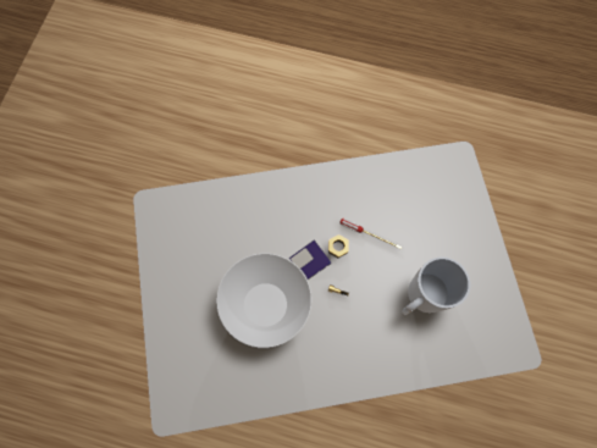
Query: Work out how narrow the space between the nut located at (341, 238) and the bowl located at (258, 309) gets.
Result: 7.6 centimetres
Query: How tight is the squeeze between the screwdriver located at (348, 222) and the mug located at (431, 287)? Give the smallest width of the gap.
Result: 4.9 centimetres
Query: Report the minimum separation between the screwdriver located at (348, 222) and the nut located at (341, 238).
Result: 2.1 centimetres
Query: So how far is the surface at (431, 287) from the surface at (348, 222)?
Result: 17.0 centimetres
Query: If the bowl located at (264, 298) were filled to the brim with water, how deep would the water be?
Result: 5.2 centimetres
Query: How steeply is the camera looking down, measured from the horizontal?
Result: 71°
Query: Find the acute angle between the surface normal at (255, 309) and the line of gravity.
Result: 0°
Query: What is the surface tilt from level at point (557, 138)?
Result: 0°
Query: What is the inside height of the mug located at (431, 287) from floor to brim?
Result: 7.7 centimetres
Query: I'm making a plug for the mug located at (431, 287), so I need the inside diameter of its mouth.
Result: 7.0 centimetres
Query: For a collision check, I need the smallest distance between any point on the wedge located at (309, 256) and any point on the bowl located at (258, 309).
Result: 3.5 centimetres
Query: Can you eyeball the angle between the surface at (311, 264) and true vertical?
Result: 79°
